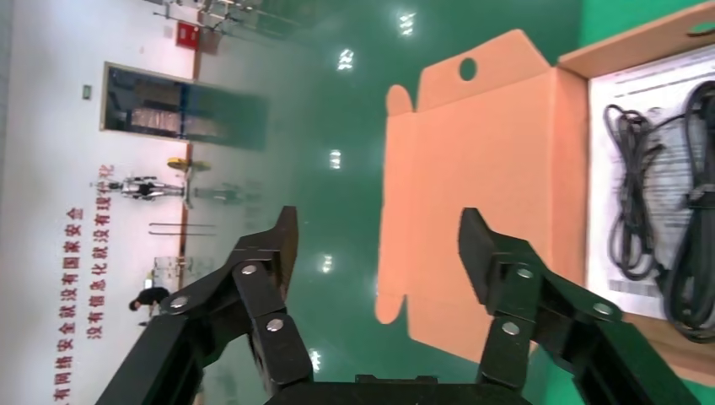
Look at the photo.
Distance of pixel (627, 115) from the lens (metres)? About 0.276 metres.
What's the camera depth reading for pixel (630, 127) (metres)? About 0.272 metres.
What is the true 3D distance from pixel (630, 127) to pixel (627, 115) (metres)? About 0.012 metres.
